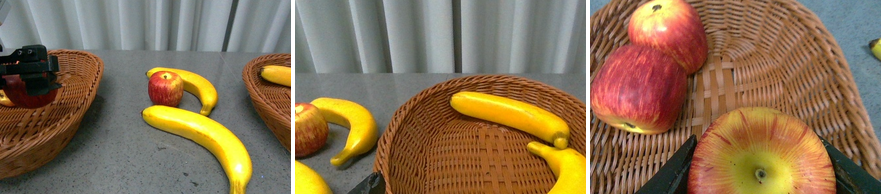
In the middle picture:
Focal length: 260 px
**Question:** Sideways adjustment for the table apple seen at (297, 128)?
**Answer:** Left by 22.2 cm

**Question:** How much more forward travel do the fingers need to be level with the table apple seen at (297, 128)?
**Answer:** 21.0 cm

